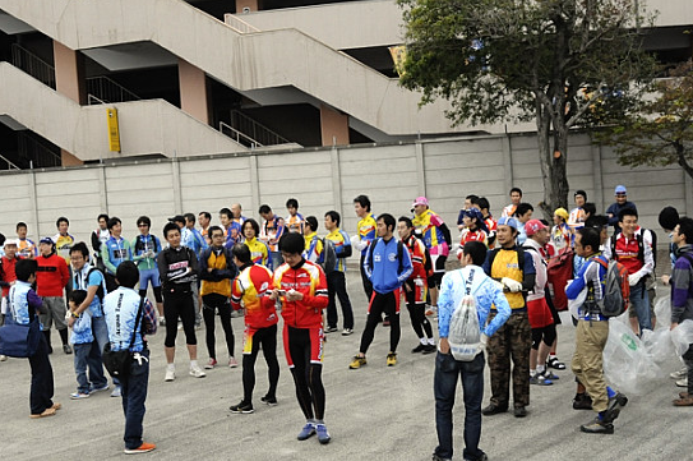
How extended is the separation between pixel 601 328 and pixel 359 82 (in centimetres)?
1755

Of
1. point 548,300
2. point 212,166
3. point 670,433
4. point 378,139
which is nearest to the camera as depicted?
point 670,433

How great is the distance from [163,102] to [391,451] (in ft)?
70.0

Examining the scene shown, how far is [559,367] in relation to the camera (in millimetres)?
10373

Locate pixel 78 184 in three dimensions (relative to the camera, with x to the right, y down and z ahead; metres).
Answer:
(-7.63, -1.31, 23.95)

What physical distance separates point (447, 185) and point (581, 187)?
325cm

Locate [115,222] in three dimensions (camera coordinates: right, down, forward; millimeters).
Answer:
(-3811, -126, 13904)

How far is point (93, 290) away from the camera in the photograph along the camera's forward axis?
33.2ft

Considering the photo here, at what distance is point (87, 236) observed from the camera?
24067 millimetres

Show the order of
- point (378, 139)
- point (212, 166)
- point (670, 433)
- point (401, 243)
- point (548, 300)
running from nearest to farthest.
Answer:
point (670, 433) < point (548, 300) < point (401, 243) < point (212, 166) < point (378, 139)

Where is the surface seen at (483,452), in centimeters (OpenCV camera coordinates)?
(114, 185, 714)

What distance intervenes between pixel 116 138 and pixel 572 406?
2175 cm

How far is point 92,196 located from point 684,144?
15610 mm

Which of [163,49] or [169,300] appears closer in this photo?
[169,300]

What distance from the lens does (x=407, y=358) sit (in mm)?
11453

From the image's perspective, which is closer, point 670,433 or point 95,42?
point 670,433

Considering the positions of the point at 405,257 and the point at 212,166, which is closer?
the point at 405,257

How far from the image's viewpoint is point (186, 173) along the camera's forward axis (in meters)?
22.9

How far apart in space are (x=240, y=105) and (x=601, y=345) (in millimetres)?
24476

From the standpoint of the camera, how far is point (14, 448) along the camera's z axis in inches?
330

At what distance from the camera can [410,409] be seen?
8.93m

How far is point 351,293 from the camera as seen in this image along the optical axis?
1829 centimetres

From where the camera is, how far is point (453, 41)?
1884 centimetres
